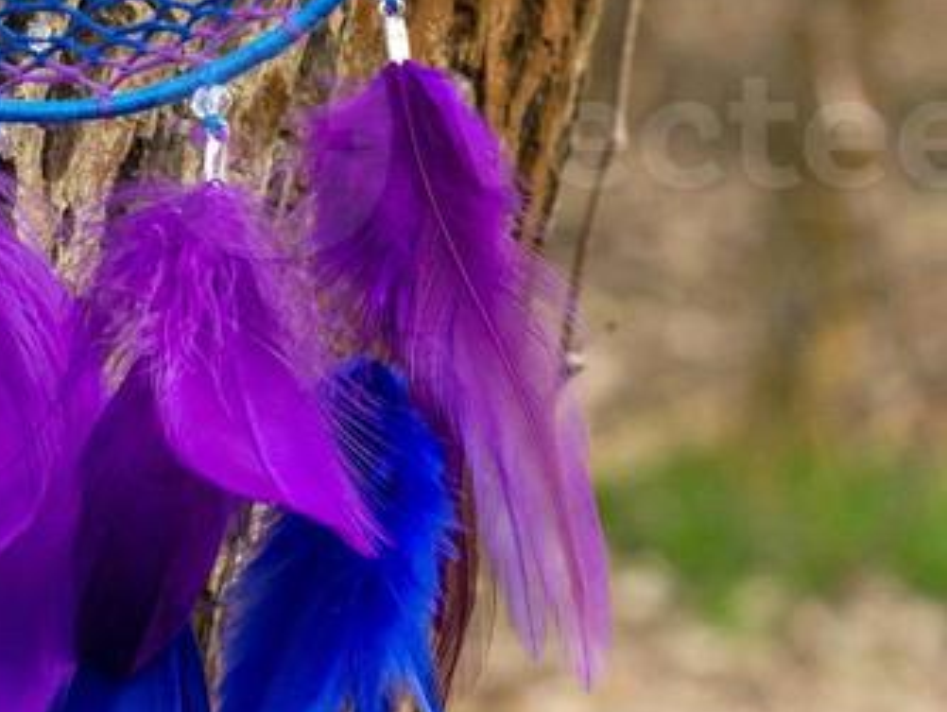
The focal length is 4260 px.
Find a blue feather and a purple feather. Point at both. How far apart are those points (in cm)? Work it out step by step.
Blue feather: at (335, 665), depth ≈ 72.6 cm
Purple feather: at (469, 330), depth ≈ 73.9 cm
Offset across the image ≈ 6.2 cm
Depth offset = 73.9 - 72.6 = 1.3 cm
Total distance = √(offset across the image² + depth offset²) = √(6.2² + 1.3²) = 6.3 cm
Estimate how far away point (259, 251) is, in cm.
73.3
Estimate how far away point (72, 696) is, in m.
0.723
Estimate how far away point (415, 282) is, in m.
0.740
